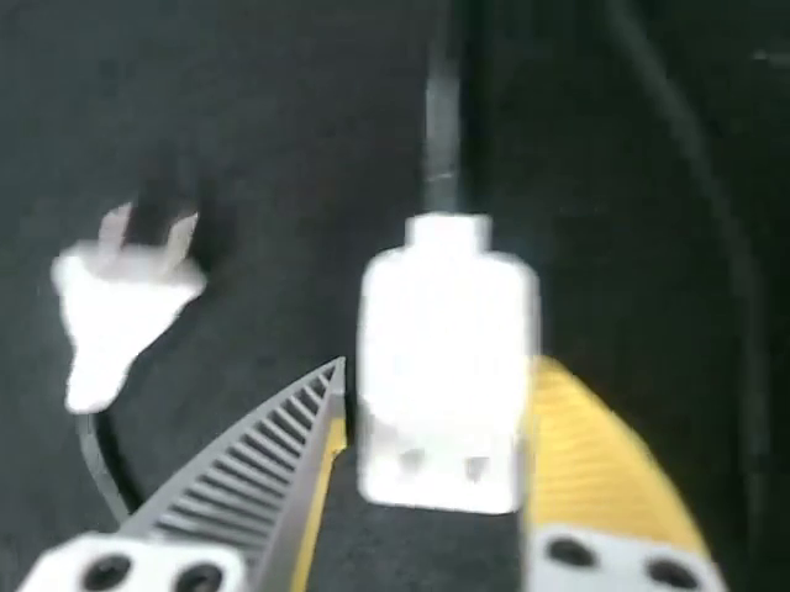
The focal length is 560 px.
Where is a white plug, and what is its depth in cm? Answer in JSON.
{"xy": [448, 308], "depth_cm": 10.2}
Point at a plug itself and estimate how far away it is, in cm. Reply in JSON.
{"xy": [125, 292], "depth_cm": 10.9}
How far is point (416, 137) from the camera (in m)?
0.115
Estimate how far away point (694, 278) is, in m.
0.116
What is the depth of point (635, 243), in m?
0.116
